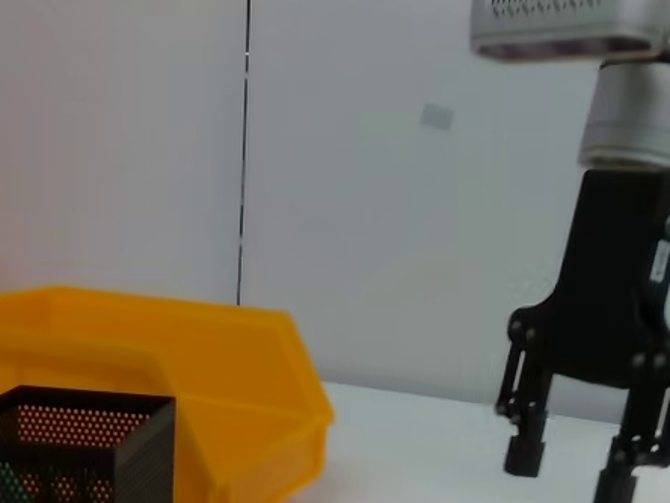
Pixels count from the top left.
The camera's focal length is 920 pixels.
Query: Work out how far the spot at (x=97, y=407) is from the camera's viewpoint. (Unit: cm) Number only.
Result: 40.0
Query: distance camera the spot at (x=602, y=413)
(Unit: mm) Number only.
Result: 828
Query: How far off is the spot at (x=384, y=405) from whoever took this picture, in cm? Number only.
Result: 82.0
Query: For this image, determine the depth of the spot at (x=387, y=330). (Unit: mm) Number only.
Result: 887
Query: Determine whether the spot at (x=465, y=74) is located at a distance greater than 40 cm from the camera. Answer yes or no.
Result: yes
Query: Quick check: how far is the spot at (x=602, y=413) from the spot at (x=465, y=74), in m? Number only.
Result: 0.331
